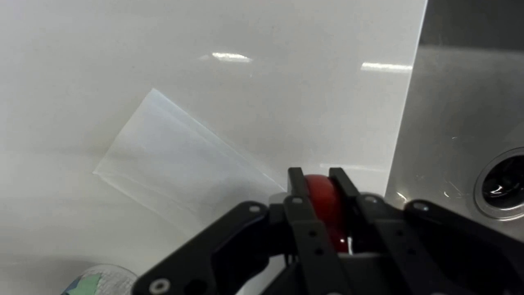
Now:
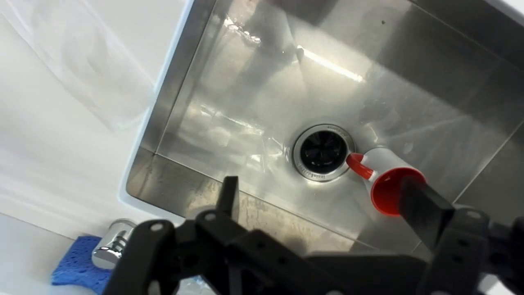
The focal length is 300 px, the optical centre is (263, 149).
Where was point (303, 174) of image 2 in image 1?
[493, 216]
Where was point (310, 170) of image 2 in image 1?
[499, 207]
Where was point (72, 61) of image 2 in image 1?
hidden
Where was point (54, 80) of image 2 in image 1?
hidden
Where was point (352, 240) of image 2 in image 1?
out of view
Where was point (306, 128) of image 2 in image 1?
[486, 166]
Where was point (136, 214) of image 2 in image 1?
out of view
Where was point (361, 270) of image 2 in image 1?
on the gripper
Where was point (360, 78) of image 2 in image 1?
out of view
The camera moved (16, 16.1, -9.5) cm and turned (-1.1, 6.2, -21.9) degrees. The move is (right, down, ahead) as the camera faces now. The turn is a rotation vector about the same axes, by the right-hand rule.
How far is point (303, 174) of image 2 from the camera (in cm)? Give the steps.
Match in image 1: (493, 216)
Lens distortion: small
Without the rotation = (493, 216) rotated by (1.1, -6.2, 21.9) degrees = (408, 275)
Shift in x = 408 - 303 = 105 px
Pixels from centre = 408 - 263 = 145 px
Depth = (focal length * move right - pixels from centre * move ahead) / shift = (300 * 16 - 145 * (-9.5)) / 105 = (4800 - (-1377.5)) / 105 = 6177.5 / 105 = 58.8 cm
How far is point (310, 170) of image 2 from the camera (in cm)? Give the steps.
Match in image 1: (499, 207)
Lens distortion: small
Without the rotation = (499, 207) rotated by (1.1, -6.2, 21.9) degrees = (416, 269)
Shift in x = 416 - 310 = 106 px
Pixels from centre = 416 - 263 = 153 px
Depth = (focal length * move right - pixels from centre * move ahead) / shift = (300 * 16 - 153 * (-9.5)) / 106 = (4800 - (-1453.5)) / 106 = 6253.5 / 106 = 59.0 cm
